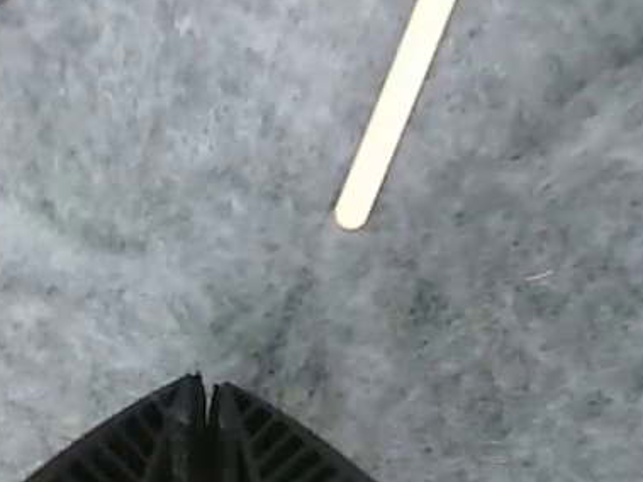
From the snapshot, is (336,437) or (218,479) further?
(336,437)

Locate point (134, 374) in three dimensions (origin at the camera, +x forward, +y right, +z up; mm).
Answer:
(128, -32, -23)

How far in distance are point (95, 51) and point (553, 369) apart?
0.097m

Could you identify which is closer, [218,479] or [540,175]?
[218,479]

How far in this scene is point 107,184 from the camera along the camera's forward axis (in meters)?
0.123

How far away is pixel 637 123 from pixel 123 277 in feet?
0.302

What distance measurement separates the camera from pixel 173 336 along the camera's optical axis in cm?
12.9

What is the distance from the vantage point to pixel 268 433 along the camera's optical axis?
113mm

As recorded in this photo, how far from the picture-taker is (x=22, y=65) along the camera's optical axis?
0.118m

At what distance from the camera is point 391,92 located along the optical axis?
0.129m

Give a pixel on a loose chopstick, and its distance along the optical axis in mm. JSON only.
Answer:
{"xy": [418, 41], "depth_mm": 128}

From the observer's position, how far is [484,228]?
0.136 meters

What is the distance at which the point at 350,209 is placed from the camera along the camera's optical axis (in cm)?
13.0

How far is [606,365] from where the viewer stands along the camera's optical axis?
0.145 meters

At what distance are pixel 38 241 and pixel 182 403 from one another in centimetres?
3.6

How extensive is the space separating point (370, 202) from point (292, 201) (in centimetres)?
1.3

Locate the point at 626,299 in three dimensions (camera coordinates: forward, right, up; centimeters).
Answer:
(14.3, 5.5, -1.1)
